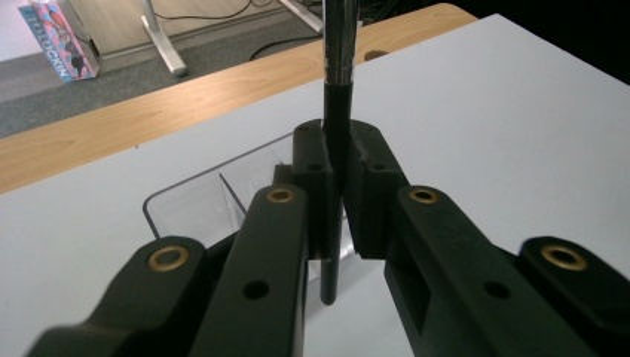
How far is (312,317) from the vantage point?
23.3cm

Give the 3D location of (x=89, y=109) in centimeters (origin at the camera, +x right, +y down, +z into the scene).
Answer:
(-87.3, -26.9, 124.1)

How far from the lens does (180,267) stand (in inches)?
2.38

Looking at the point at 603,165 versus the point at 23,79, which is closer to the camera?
the point at 603,165

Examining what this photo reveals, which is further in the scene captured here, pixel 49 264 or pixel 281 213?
pixel 49 264

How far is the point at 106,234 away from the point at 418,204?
26.8cm

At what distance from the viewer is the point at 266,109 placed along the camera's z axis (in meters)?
0.364

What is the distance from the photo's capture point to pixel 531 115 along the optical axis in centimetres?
39.4

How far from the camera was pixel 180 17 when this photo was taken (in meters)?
1.640

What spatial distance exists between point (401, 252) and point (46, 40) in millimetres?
1619

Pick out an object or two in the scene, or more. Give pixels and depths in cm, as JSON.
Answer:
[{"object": "pen", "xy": [336, 127], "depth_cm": 10.3}]

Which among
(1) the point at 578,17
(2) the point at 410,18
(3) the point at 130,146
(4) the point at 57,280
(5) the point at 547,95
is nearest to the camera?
(4) the point at 57,280

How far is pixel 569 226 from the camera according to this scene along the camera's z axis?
0.982ft

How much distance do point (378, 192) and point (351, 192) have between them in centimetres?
1.5

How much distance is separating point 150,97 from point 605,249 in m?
0.499

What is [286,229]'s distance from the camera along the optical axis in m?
0.068

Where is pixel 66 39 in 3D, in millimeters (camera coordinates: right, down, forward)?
(-952, -532, 1222)

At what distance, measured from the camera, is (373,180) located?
0.283 feet
